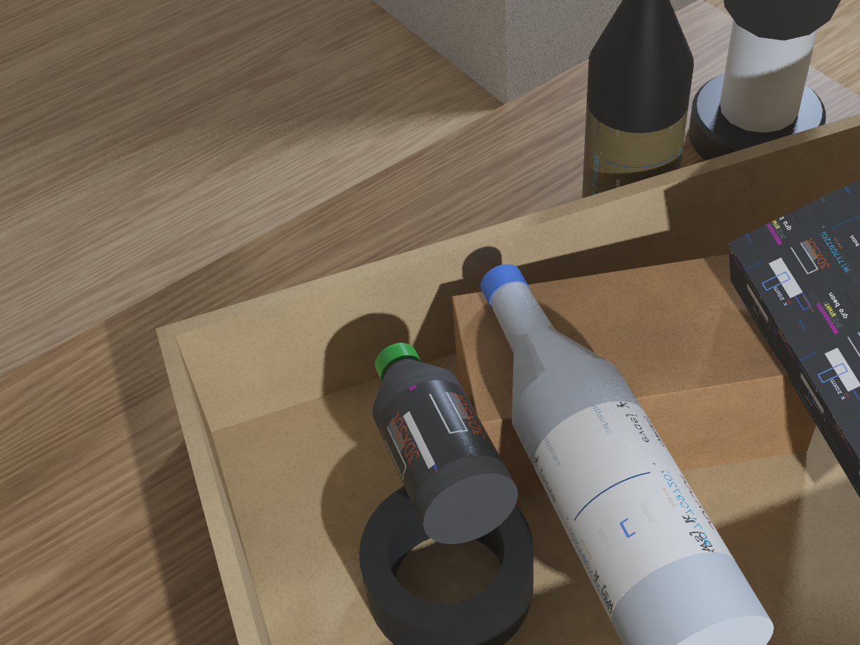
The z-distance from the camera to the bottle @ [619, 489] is 0.645 m.
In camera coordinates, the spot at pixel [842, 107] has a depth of 1.074 m.
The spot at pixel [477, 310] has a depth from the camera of 0.812 m.
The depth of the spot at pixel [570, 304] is 0.810 m.
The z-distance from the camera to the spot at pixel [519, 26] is 2.194 m.
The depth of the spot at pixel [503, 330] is 0.779 m.
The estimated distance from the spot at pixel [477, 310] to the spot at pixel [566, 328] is 0.064 m.
